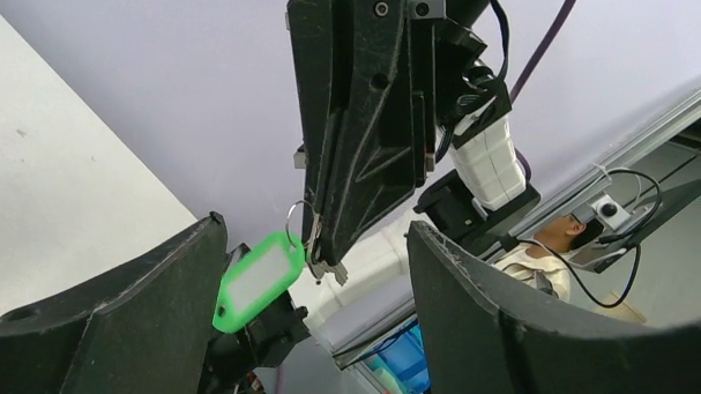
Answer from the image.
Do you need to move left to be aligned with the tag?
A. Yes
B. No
A. Yes

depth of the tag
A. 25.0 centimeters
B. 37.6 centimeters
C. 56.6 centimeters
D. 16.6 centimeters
D. 16.6 centimeters

